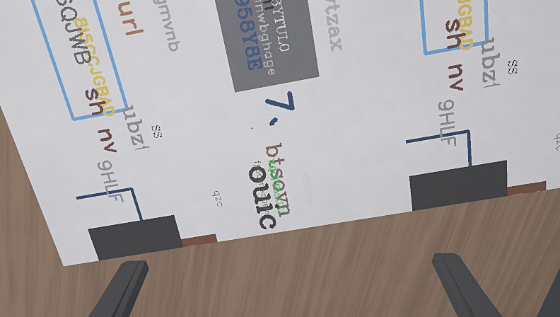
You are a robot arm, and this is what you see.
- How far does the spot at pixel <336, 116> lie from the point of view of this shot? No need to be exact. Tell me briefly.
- The spot at pixel <336, 116> sits 0.17 meters from the camera.
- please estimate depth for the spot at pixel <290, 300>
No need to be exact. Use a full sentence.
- From where the picture was taken, the spot at pixel <290, 300> is about 0.21 meters away.
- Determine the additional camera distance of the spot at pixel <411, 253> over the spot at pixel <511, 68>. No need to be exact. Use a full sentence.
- Along the depth axis, the spot at pixel <411, 253> lies beyond the spot at pixel <511, 68> by 0.03 meters.
